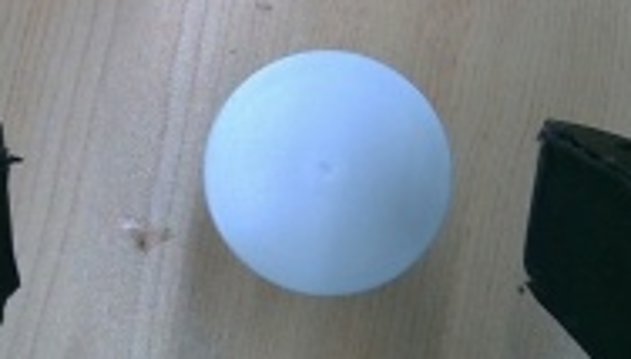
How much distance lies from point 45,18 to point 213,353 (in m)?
0.09

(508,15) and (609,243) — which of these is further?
(508,15)

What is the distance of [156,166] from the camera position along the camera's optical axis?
174 millimetres

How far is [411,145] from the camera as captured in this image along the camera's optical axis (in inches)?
4.95

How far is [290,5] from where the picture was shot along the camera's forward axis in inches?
6.96

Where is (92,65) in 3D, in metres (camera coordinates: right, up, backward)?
(-0.056, 0.028, -0.175)

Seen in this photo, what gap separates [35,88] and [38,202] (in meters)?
0.03

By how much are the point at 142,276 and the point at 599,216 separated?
4.33 inches

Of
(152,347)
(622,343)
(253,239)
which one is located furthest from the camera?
(152,347)

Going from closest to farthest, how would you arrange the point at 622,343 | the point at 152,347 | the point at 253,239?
the point at 622,343 < the point at 253,239 < the point at 152,347

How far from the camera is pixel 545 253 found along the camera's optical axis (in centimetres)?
10.5

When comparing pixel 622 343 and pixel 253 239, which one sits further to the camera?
pixel 253 239

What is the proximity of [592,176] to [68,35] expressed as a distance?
130 mm

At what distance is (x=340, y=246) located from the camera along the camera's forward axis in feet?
0.40

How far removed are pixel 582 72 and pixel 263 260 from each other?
0.319 feet

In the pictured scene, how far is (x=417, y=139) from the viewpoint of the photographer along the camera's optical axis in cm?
12.6

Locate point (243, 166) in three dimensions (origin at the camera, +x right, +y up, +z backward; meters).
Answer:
(-0.012, 0.002, -0.121)

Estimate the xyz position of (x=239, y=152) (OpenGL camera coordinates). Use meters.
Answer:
(-0.013, 0.005, -0.122)

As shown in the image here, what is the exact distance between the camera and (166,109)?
0.17m

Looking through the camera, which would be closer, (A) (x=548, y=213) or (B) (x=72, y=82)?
(A) (x=548, y=213)

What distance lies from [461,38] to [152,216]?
8.4cm

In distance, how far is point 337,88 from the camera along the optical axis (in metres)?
0.12

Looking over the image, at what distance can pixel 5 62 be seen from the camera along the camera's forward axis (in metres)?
0.17
